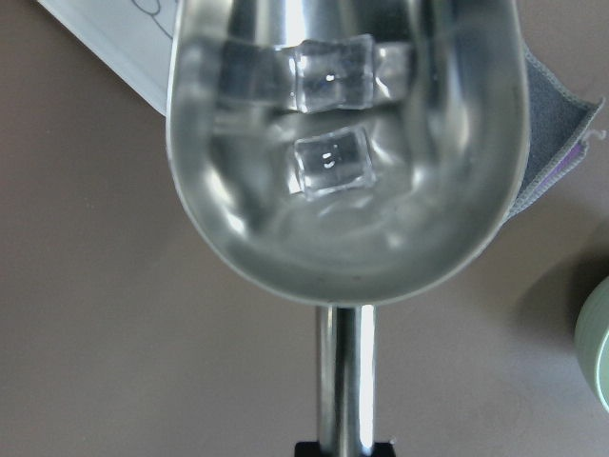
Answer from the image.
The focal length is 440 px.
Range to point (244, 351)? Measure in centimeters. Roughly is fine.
33 cm.
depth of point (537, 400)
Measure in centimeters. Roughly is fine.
37 cm.
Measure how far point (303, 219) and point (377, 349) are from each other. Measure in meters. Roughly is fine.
0.22 m.
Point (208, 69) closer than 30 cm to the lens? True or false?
True.
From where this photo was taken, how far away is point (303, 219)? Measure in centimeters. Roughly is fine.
15 cm.
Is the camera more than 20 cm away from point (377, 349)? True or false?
True.
